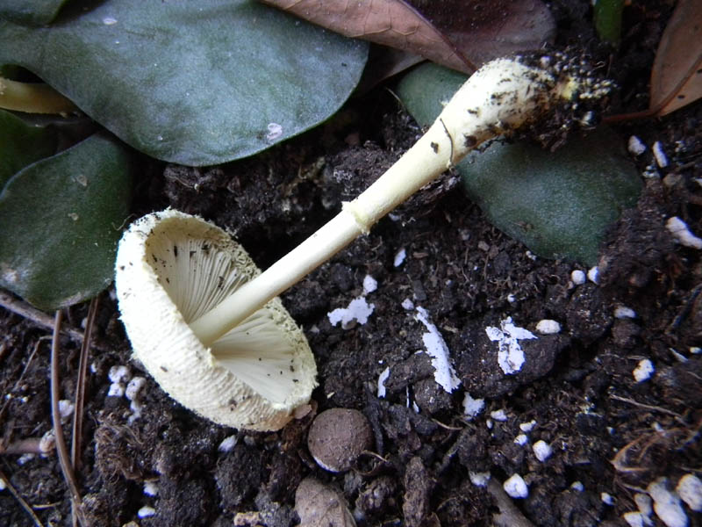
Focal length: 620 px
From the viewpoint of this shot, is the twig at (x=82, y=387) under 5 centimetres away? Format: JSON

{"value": false}

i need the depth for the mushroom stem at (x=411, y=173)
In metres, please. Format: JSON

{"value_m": 0.096}

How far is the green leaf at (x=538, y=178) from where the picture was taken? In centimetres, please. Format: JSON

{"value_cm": 10.2}

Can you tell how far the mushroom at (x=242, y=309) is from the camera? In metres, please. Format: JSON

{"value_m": 0.100}

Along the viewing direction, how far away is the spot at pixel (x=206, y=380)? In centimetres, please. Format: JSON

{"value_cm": 8.6}

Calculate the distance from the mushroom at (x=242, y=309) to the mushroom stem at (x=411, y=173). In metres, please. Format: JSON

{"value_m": 0.034}

